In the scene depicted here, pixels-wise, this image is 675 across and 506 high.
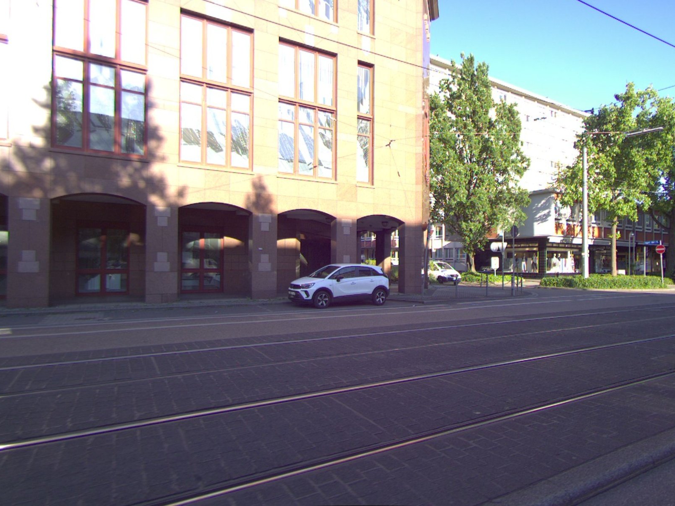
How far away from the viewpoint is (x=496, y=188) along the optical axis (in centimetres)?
3975

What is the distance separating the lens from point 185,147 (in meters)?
15.9

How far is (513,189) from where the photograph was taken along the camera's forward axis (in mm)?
36592

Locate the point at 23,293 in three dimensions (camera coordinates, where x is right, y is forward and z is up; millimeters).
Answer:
(-9589, 13413, -1203)

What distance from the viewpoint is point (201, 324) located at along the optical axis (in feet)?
30.2

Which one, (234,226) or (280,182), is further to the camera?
(234,226)

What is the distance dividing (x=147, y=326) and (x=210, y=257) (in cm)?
1027

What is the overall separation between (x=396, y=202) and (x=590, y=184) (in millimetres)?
22985

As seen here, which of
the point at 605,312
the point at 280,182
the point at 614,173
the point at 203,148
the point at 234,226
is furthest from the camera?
the point at 614,173

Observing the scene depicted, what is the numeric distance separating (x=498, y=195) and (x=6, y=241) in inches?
1370

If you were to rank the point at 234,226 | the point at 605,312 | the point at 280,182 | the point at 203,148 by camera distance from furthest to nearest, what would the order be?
the point at 234,226, the point at 280,182, the point at 203,148, the point at 605,312

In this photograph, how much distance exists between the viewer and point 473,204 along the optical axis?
118 ft

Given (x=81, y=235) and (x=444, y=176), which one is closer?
(x=81, y=235)

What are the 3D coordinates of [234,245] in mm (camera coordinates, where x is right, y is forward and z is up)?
(-4677, 19352, 315)

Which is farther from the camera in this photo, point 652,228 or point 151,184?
point 652,228

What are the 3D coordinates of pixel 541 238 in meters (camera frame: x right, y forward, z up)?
(19.74, 39.06, 1.38)

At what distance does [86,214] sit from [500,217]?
2985 centimetres

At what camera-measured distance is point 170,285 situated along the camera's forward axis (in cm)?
1530

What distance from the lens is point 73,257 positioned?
1681 centimetres

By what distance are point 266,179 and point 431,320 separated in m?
10.1

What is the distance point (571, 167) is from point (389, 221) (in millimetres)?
19168

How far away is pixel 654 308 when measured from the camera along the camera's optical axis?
11.8 m

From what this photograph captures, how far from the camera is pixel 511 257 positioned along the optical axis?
140 ft
